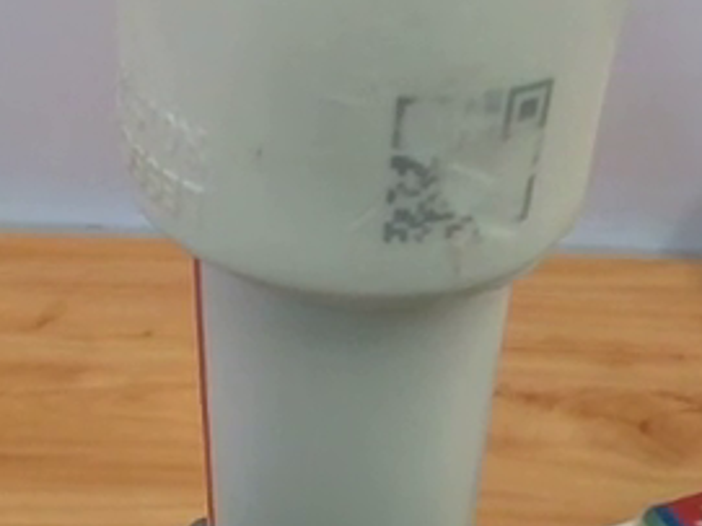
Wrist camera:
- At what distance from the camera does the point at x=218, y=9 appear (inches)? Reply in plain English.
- The range from the camera to the point at x=218, y=9 is 2.6 in.
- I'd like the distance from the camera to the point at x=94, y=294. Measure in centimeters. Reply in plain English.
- Seen from the camera, the point at x=94, y=294 lies at a depth of 65.3 cm.
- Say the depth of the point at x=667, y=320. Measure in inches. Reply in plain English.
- The point at x=667, y=320 has a depth from the camera of 25.5 in.
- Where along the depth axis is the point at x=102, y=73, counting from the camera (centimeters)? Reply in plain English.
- From the viewpoint of this photo, the point at x=102, y=73 is 67.7 cm away.
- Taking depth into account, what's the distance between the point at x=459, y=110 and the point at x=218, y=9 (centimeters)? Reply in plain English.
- The point at x=459, y=110 and the point at x=218, y=9 sit about 1.5 cm from each other.
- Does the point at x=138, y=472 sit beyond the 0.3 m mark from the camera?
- Yes.
